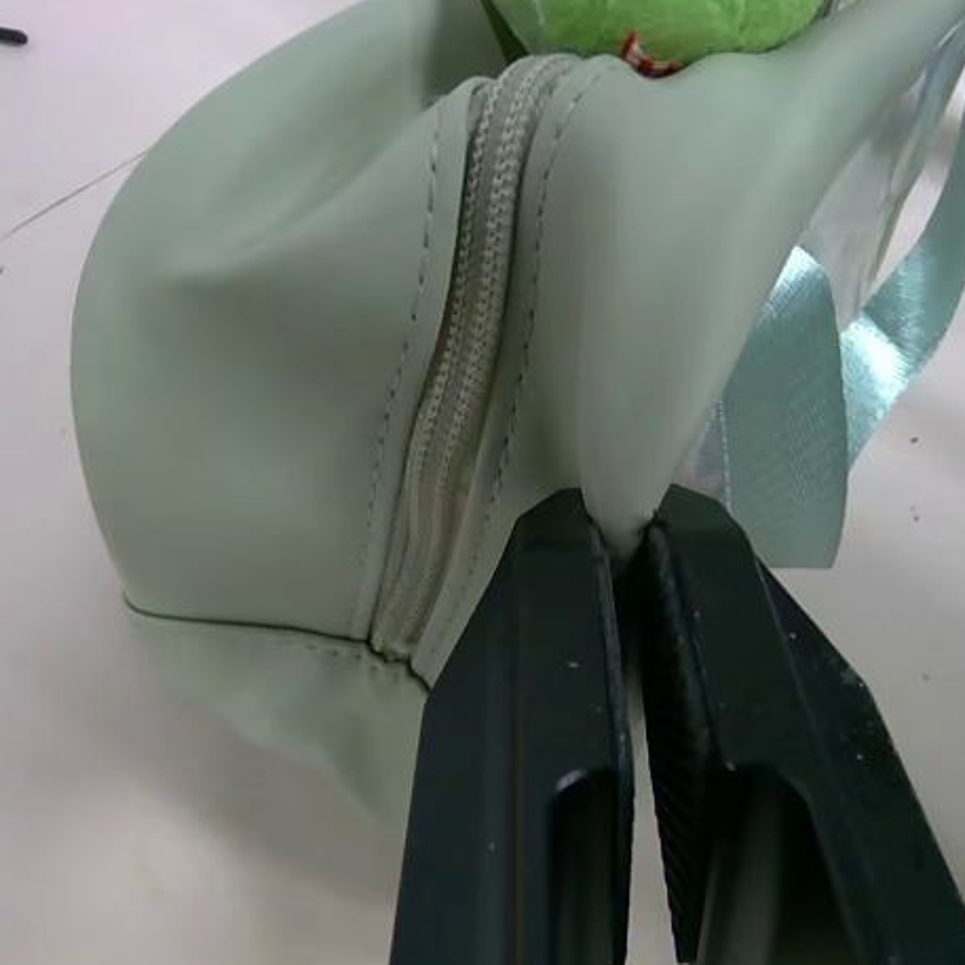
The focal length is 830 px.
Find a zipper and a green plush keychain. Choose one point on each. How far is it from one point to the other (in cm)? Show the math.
Zipper: pixel (505, 106), depth ≈ 9.5 cm
Green plush keychain: pixel (689, 11), depth ≈ 10.1 cm
Difference in the image plane ≈ 2.6 cm
Depth difference = 10.1 - 9.5 = 0.6 cm
Straight-line distance = √(difference in the image plane² + depth difference²) = √(2.6² + 0.6²) = 2.7 cm
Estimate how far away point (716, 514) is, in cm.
8.2
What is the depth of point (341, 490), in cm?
11.2
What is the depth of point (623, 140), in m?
0.091
